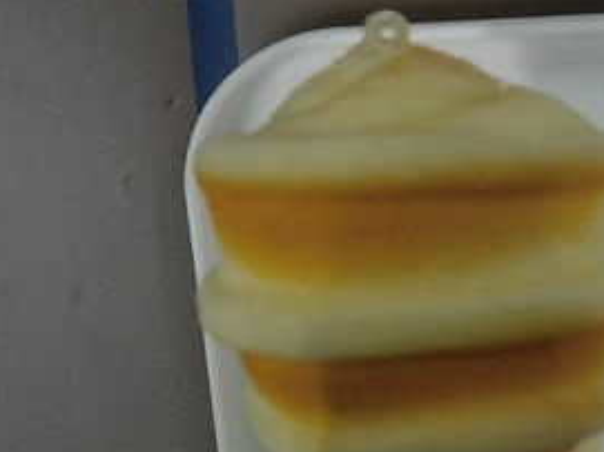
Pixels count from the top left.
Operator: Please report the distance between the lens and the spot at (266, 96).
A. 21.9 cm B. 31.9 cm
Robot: A
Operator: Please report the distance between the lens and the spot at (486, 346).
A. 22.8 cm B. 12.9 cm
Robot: B
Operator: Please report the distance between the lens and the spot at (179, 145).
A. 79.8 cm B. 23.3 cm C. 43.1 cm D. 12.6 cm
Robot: B
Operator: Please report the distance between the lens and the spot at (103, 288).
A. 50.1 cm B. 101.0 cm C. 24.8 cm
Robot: C
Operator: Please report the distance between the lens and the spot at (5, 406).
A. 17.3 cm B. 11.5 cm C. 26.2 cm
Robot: C
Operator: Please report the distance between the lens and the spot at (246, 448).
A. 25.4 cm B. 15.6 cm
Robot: A
